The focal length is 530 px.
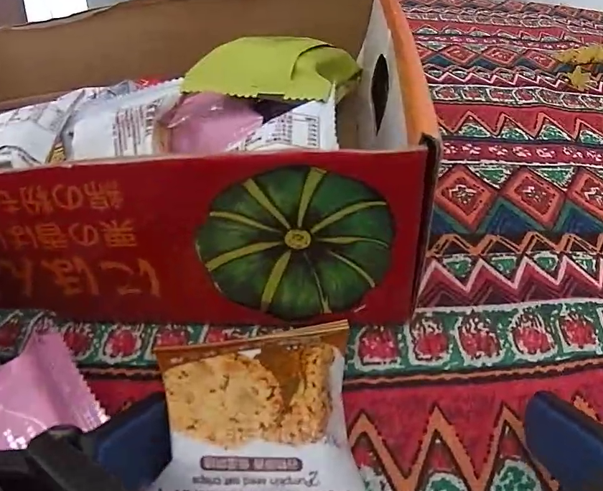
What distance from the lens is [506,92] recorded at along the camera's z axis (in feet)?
1.090

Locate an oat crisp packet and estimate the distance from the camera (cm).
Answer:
(257, 423), 12.0 cm

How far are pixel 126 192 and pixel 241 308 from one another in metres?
0.055

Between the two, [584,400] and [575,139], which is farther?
[575,139]

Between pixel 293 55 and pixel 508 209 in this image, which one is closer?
pixel 293 55

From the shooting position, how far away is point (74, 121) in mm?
197

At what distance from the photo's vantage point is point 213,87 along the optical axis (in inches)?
7.66

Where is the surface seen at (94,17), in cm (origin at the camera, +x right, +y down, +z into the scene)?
(-14.5, -15.7, 32.6)

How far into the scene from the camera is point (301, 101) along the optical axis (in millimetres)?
189

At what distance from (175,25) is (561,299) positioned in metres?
0.287

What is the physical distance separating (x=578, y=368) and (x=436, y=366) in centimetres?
4.8

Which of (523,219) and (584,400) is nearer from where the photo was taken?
(584,400)

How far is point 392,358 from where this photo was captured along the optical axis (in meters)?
0.167

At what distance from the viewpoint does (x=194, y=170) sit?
139mm

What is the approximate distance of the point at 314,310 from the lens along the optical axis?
0.567 ft

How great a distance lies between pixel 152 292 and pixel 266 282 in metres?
0.040

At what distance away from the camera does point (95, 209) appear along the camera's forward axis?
0.489 feet

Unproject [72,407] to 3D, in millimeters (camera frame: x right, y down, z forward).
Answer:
(-66, 45, 138)
